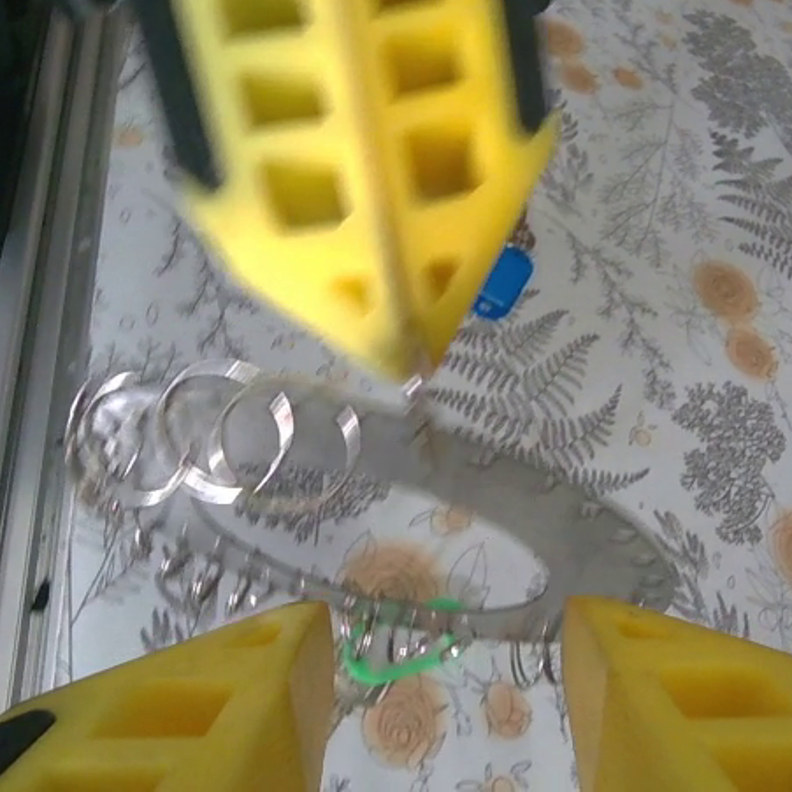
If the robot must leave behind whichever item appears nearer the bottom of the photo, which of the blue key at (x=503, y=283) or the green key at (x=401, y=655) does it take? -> the blue key
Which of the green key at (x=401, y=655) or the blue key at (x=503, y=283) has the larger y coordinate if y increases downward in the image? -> the green key
